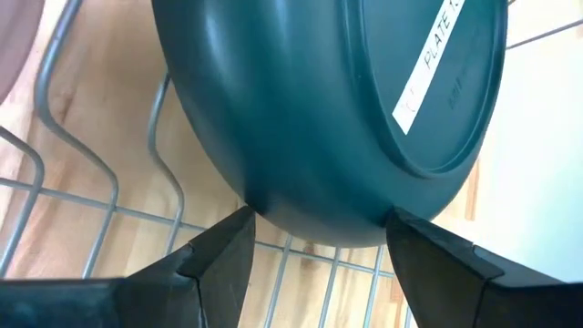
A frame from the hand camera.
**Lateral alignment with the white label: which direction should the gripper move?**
Right

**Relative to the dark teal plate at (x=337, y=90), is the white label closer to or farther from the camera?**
Farther

